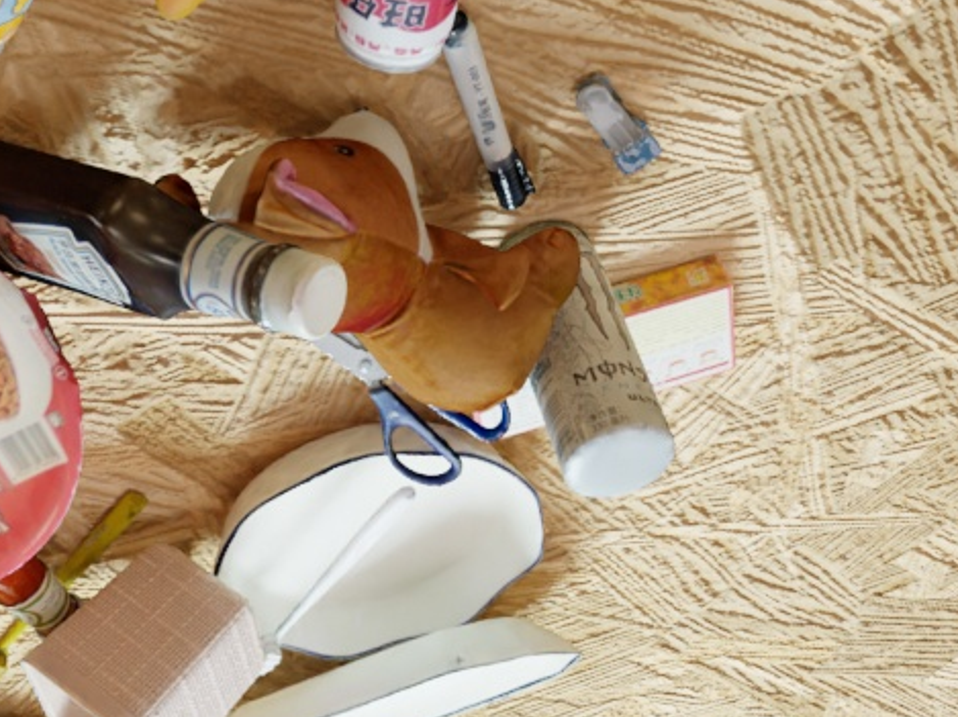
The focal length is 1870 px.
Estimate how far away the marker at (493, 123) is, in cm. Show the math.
Edge pixels: (452, 23), (521, 206)
Real span parallel to the image plane ≈ 9.5 cm
Span in pixels = √((521 − 452)² + (206 − 23)²) = 196 px
Depth = focal length × real span ÷ span in pixels = 1870 × 9.5 ÷ 196 = 90.6 cm
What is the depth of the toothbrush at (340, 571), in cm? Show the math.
Edge pixels: (412, 486), (262, 668)
Real span parallel to the image plane ≈ 14.0 cm
Span in pixels = √((412 − 262)² + (668 − 486)²) = 236 px
Depth = focal length × real span ÷ span in pixels = 1870 × 14.0 ÷ 236 = 110.9 cm
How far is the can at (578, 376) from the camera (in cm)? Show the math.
Edge pixels: (527, 225), (635, 492)
Real span parallel to the image plane ≈ 14.8 cm
Span in pixels = √((635 − 527)² + (492 − 225)²) = 288 px
Depth = focal length × real span ÷ span in pixels = 1870 × 14.8 ÷ 288 = 96.1 cm
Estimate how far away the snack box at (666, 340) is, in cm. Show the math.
Edge pixels: (482, 419), (733, 344)
Real span parallel to the image plane ≈ 14.8 cm
Span in pixels = √((733 − 482)² + (419 − 344)²) = 262 px
Depth = focal length × real span ÷ span in pixels = 1870 × 14.8 ÷ 262 = 105.6 cm
